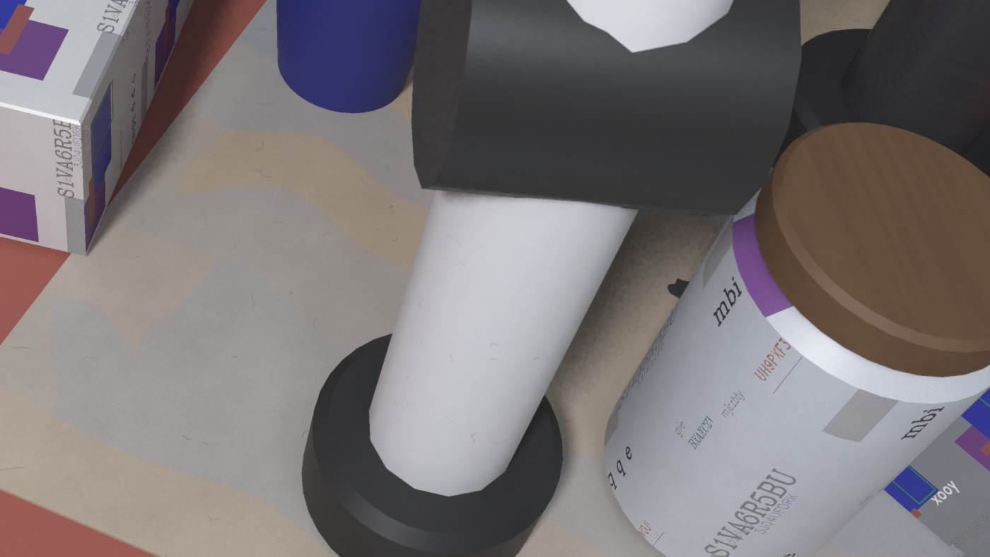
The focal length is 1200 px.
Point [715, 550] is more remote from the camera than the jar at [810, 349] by 0.069 metres.
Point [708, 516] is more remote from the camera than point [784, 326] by 0.056 metres.
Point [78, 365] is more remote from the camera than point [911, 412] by 0.077 metres.
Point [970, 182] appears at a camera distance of 0.318 metres.
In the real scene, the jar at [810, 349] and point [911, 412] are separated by 0.031 metres, point to point.
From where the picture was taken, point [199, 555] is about 0.346 metres away.
